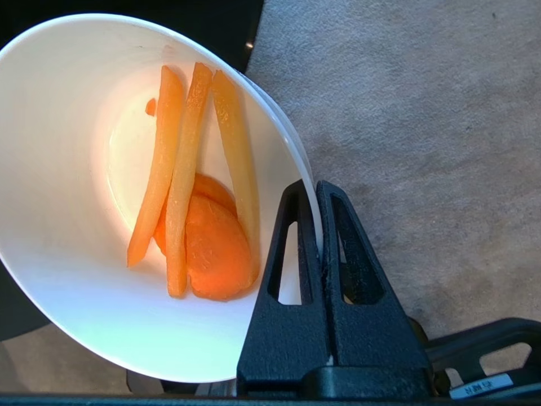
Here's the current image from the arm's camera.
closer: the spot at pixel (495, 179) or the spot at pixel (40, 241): The spot at pixel (40, 241).
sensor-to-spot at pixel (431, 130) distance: 68.4 cm.
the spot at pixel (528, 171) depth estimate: 67.5 cm.
